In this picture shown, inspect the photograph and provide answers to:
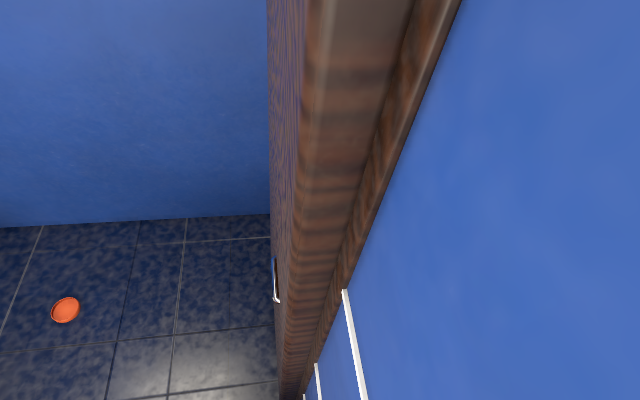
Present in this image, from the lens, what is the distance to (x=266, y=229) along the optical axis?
2.444 m

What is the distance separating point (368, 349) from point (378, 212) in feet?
0.643

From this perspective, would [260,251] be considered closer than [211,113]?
No

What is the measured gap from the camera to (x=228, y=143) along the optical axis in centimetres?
194.5

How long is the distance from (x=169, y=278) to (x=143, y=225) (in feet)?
1.509

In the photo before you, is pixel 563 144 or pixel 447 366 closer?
pixel 563 144

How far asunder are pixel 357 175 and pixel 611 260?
0.933 feet

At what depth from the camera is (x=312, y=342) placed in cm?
94.4

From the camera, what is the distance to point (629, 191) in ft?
0.411

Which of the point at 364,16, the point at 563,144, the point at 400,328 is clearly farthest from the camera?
the point at 400,328

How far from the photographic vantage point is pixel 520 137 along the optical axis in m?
0.176

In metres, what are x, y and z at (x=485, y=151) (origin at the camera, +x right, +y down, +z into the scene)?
(0.097, -0.028, 0.204)

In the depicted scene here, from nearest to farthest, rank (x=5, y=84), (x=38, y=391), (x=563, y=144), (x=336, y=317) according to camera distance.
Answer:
(x=563, y=144), (x=336, y=317), (x=5, y=84), (x=38, y=391)

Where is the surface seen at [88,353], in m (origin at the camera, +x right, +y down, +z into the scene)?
(-1.234, 0.818, 1.858)

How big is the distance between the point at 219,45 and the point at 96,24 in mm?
464

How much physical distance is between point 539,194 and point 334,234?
1.153 ft

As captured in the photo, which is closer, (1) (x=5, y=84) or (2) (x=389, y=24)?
(2) (x=389, y=24)

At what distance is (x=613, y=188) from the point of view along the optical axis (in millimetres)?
131

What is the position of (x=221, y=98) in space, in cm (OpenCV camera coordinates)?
(-48.3, -49.8, 170.9)

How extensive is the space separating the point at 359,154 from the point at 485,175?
0.183 meters

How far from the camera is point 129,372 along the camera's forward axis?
182.4 centimetres

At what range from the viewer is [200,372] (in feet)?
6.096

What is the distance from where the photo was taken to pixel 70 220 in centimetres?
228.5
